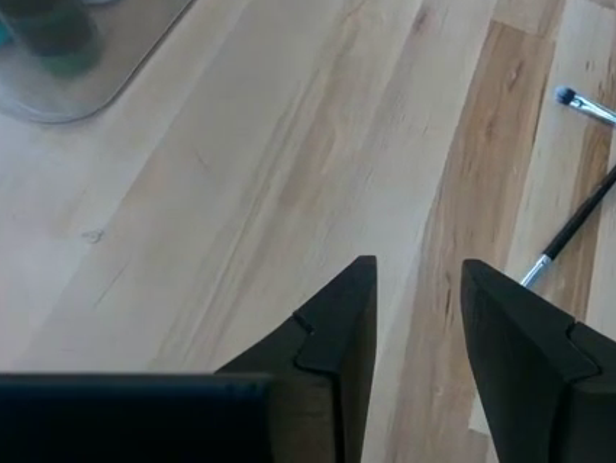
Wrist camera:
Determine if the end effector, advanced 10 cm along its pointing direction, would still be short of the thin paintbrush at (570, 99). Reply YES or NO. YES
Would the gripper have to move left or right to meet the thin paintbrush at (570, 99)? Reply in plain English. From the hand's current position, the thin paintbrush at (570, 99) is to the right.
